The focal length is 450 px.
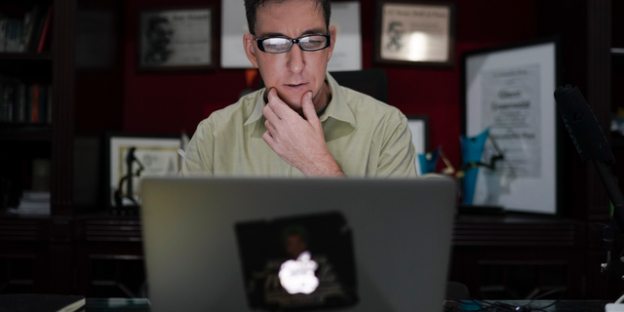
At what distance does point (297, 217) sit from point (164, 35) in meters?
2.16

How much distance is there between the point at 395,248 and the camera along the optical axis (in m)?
0.52

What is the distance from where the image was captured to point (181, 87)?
94.3 inches

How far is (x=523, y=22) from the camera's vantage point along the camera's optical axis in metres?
2.39

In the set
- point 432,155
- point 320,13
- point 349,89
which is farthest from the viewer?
point 432,155

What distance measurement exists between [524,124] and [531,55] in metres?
0.32

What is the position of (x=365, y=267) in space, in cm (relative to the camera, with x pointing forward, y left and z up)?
(52, -6, -13)

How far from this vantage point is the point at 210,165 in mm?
1300

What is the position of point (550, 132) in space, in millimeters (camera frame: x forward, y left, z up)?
(1978, -1054, 106)

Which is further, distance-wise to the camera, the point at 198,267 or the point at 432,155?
the point at 432,155

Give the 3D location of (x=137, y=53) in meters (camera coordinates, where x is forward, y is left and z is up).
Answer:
(2.39, 0.93, 0.55)

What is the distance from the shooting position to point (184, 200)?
1.71 feet

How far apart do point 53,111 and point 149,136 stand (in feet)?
1.42

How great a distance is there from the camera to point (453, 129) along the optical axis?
93.7 inches

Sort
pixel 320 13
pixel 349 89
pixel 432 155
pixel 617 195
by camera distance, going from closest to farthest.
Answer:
pixel 617 195 < pixel 320 13 < pixel 349 89 < pixel 432 155

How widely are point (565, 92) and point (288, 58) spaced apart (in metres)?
0.66

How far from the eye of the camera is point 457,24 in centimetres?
241

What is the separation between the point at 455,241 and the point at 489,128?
2.19 feet

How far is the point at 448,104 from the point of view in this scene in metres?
2.39

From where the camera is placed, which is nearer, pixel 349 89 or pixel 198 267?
pixel 198 267

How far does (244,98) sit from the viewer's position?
141 cm

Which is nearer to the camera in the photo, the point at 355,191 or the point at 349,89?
the point at 355,191

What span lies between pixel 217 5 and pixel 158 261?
6.86ft
